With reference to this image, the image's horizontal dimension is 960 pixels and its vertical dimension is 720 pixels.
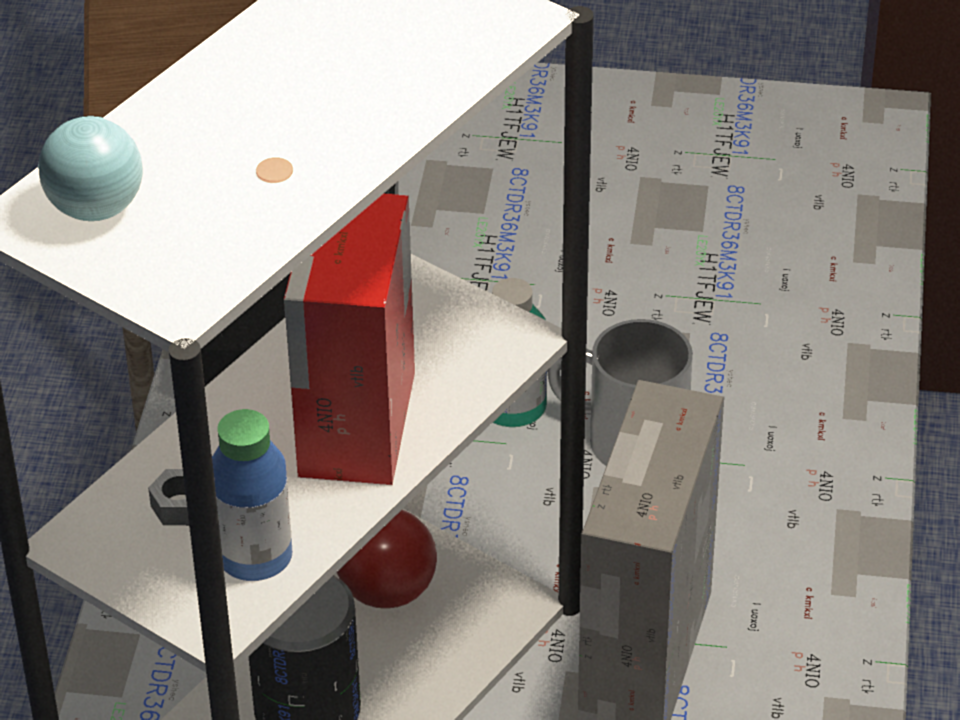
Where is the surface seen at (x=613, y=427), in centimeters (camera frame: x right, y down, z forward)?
(9.9, 5.0, 215.1)

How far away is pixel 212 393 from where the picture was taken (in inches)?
73.26

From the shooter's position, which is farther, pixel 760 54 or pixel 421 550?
pixel 760 54

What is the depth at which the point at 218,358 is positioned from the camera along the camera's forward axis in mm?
2206

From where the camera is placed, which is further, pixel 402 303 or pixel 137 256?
pixel 402 303

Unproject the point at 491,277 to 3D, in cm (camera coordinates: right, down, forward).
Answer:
(0.9, -6.7, 234.0)

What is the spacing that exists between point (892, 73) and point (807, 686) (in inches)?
44.45

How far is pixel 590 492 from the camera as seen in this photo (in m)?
2.166

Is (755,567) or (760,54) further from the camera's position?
(760,54)

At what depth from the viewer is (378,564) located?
2.027m

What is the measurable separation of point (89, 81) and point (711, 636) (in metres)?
1.201

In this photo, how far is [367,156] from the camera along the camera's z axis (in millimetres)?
1625

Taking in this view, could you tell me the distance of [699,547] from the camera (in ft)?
6.492

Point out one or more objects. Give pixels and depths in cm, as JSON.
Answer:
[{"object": "coin", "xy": [274, 170], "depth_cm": 161.3}, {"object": "ball", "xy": [90, 168], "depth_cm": 154.7}]

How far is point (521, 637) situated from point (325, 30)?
0.533 m

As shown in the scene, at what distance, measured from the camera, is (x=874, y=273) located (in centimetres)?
233.9

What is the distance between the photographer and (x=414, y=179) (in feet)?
7.973

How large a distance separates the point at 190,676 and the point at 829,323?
0.600 m
